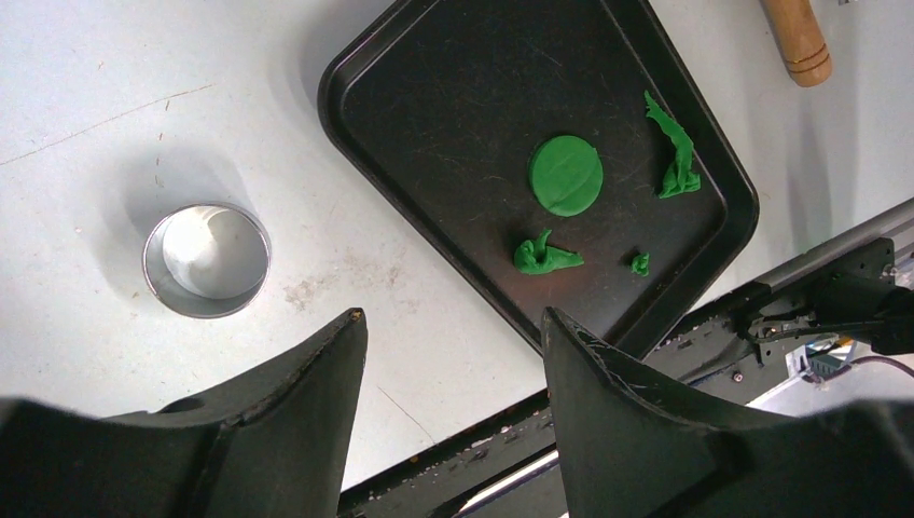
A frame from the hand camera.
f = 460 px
**Question:** If horizontal pixel positions are counted from the image's right edge, is the dough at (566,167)'s value larger or smaller than the gripper's?
(a) larger
(b) smaller
**Answer:** (b)

**Question:** Scanning the photo from top to bottom, which of the dough or the green crumb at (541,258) would you reach first?
(a) the green crumb
(b) the dough
**Answer:** (b)

